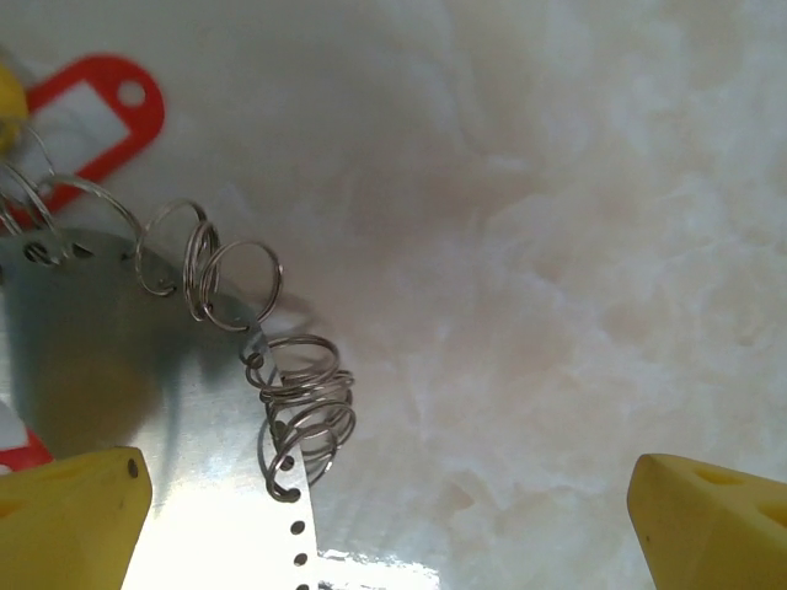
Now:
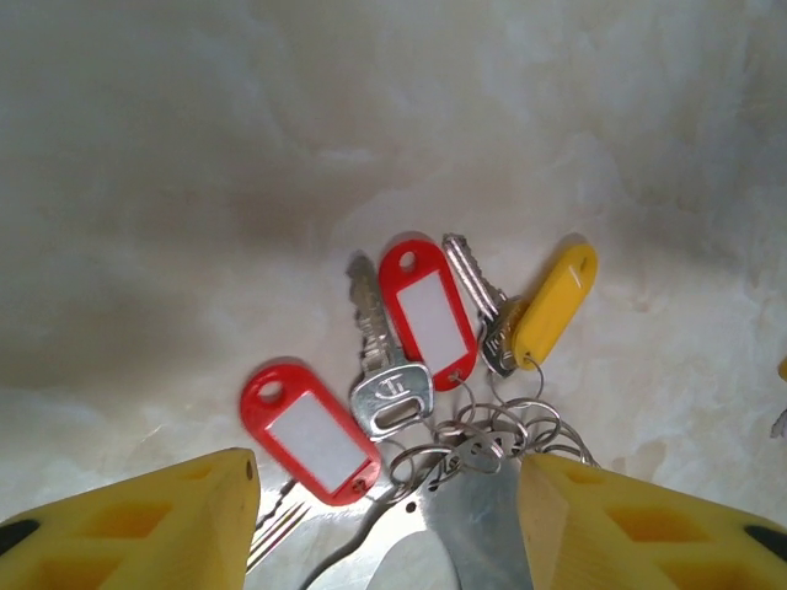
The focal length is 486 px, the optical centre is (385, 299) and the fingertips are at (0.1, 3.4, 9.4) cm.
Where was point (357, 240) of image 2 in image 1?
[507, 230]
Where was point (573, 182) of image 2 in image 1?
[683, 213]
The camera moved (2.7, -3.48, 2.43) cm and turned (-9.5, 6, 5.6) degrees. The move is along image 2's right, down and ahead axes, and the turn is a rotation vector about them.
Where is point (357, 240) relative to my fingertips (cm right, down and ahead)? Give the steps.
Same point in image 1: (507, 230)
Lens distortion: small
Without the rotation = (507, 230) rotated by (9.5, -6, -5.6) degrees = (446, 138)
Shift in y = 138 - 240 = -102 px
Pixels from centre = 138 - 299 = -161 px
Depth = (focal length * move down - pixels from centre * move ahead) / shift = (486 * (-3.48) - (-161) * 2.43) / (-102) = (-1691.28 - (-391.23)) / (-102) = -1300.05 / (-102) = 12.7 cm
Right of the camera = (x - centre x) * depth / focal length = (357 - 385) * 12.7 / 486 = -0.7 cm
Down from the camera = (y - centre y) * depth / focal length = (240 - 299) * 12.7 / 486 = -1.5 cm
Offset = (right, down, depth) - fingertips = (-0.7, -1.5, 12.7) - (0.1, 3.4, 9.4) = (-0.8, -4.9, 3.3) cm
Would closing now pinch that exact spot? no
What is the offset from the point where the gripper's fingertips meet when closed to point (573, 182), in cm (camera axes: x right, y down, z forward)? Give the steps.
Same point in image 1: (683, 213)
Lens distortion: small
Without the rotation = (683, 213) rotated by (9.5, -6, -5.6) degrees = (616, 107)
Shift in y = 107 - 182 = -75 px
Pixels from centre = 107 - 299 = -192 px
Depth = (focal length * move down - pixels from centre * move ahead) / shift = (486 * (-3.48) - (-192) * 2.43) / (-75) = (-1691.28 - (-466.56)) / (-75) = -1224.72 / (-75) = 16.3 cm
Right of the camera = (x - centre x) * depth / focal length = (573 - 385) * 16.3 / 486 = 6.3 cm
Down from the camera = (y - centre y) * depth / focal length = (182 - 299) * 16.3 / 486 = -3.9 cm
Offset = (right, down, depth) - fingertips = (6.3, -3.9, 16.3) - (0.1, 3.4, 9.4) = (6.2, -7.3, 6.9) cm
Would closing now pinch that exact spot? no
